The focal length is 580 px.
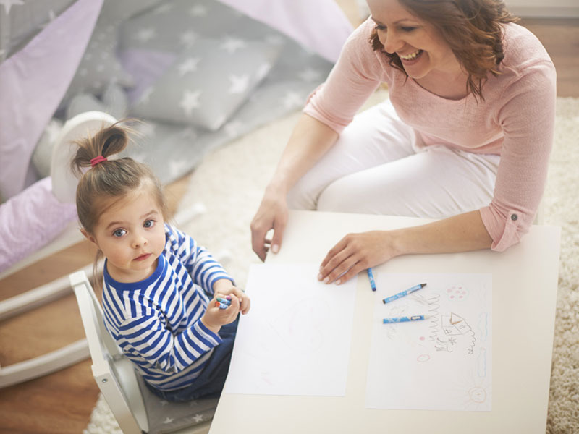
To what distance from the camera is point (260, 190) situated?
2092mm

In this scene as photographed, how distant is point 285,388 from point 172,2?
7.16 feet

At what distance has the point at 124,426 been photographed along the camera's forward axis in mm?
1024

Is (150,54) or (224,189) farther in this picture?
(150,54)

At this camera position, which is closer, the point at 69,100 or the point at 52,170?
the point at 52,170

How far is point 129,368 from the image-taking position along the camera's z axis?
120 cm

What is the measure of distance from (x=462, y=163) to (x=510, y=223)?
33 centimetres

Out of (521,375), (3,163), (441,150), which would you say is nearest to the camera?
(521,375)

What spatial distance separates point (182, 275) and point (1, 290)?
1.17 m

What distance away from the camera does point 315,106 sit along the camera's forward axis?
4.50ft

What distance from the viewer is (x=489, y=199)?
1.29 metres

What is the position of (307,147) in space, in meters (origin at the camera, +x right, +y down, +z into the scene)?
(0.04, -0.16, 1.35)

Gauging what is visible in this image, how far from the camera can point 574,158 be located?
1.94 m

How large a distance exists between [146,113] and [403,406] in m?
1.74

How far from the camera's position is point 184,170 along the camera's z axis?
7.18 feet

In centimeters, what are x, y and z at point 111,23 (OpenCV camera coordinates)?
(-76, -82, 246)

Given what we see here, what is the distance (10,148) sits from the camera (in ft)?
6.31

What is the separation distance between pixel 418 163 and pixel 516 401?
63 centimetres

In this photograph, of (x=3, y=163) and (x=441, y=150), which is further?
(x=3, y=163)

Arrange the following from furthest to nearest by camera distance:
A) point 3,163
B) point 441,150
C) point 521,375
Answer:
point 3,163 > point 441,150 > point 521,375

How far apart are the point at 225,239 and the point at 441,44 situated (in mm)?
1125

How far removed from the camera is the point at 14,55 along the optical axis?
1.86 metres

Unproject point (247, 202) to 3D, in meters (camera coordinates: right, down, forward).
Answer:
(-0.15, -0.05, 2.06)
